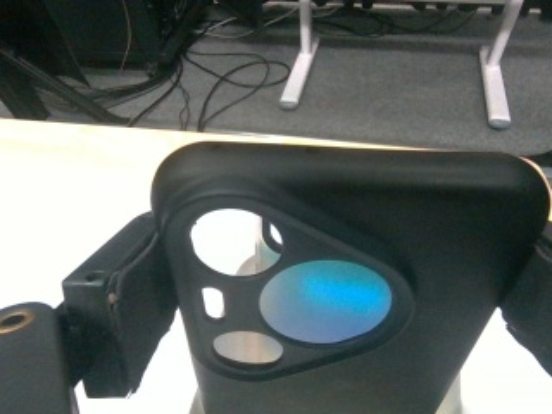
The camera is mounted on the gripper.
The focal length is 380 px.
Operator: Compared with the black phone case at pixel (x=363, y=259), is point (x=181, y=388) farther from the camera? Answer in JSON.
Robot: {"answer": true}
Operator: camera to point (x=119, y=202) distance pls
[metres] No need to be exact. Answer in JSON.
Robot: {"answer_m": 0.33}
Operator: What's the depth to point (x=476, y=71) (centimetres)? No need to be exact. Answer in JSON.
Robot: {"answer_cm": 148}
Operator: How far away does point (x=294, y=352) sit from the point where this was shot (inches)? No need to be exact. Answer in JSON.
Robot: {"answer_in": 4}
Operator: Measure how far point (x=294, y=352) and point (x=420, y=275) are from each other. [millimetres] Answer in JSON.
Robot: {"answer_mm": 36}
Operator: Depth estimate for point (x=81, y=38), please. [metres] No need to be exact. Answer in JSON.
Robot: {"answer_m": 1.37}
